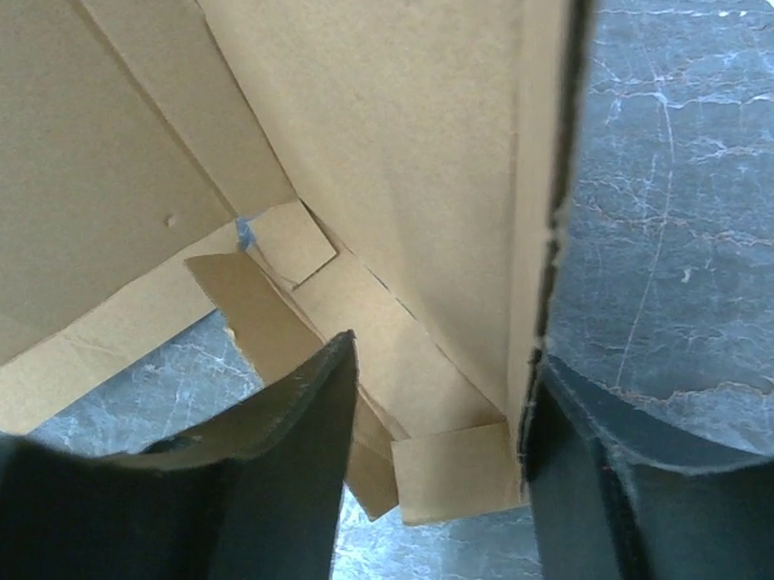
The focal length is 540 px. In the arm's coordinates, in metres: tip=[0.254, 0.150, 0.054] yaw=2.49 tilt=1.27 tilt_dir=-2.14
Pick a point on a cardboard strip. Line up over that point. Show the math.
Cardboard strip: pixel (455, 466)
Where the gripper would land: (462, 368)
Offset right in the image: about -0.002 m
Offset up in the image: about -0.032 m
Image right, in the arm's axes = (cos(yaw), sin(yaw)) = (cos(2.49), sin(2.49)) = (-0.795, 0.606)
Image up, in the arm's axes = (-sin(yaw), cos(yaw)) = (-0.606, -0.795)
Move = offset right * image right + offset up * image up = -0.002 * (-0.795, 0.606) + (-0.032) * (-0.606, -0.795) = (0.021, 0.024) m
Target = tip + move = (0.254, 0.150) + (0.021, 0.024) = (0.275, 0.174) m
Length of the move = sqrt(0.021^2 + 0.024^2) = 0.032 m
Lined up before moving (within 0.02 m)? 0.032 >= 0.02, so no
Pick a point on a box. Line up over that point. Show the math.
Box: pixel (264, 149)
Where the gripper would land: (462, 368)
Offset right in the image: about -0.071 m
Offset up in the image: about 0.083 m
Image right, in the arm's axes = (cos(yaw), sin(yaw)) = (cos(2.49), sin(2.49)) = (-0.795, 0.606)
Image up, in the arm's axes = (-sin(yaw), cos(yaw)) = (-0.606, -0.795)
Move = offset right * image right + offset up * image up = -0.071 * (-0.795, 0.606) + 0.083 * (-0.606, -0.795) = (0.006, -0.109) m
Target = tip + move = (0.254, 0.150) + (0.006, -0.109) = (0.260, 0.041) m
Length of the move = sqrt(0.006^2 + (-0.109)^2) = 0.109 m
Lined up before moving (within 0.02 m)? 0.109 >= 0.02, so no
